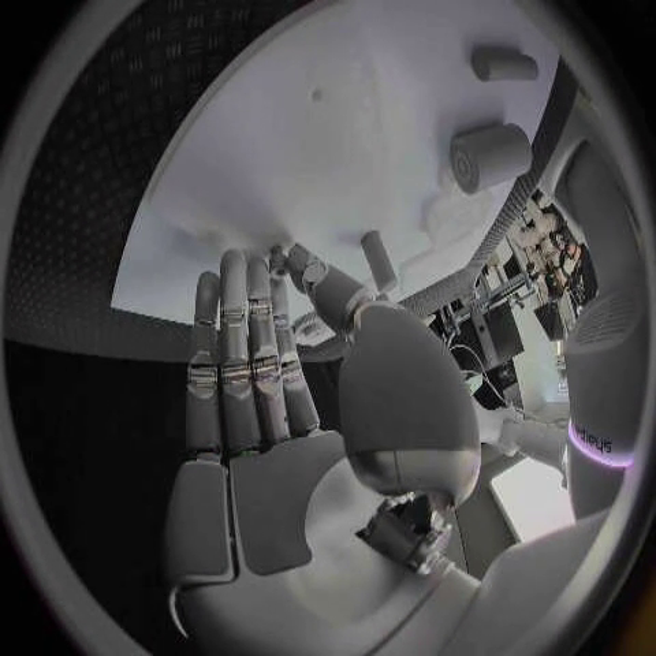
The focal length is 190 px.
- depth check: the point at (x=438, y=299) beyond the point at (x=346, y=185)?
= Yep.
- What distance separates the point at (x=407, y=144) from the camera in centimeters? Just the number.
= 8.2
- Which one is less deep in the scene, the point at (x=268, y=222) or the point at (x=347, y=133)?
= point at (x=347, y=133)
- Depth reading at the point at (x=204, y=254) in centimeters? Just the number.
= 10.0
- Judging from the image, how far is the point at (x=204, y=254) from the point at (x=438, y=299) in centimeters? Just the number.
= 59.1
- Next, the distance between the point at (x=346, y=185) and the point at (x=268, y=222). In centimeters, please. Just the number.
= 5.0
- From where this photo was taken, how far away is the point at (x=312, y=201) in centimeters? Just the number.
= 9.8
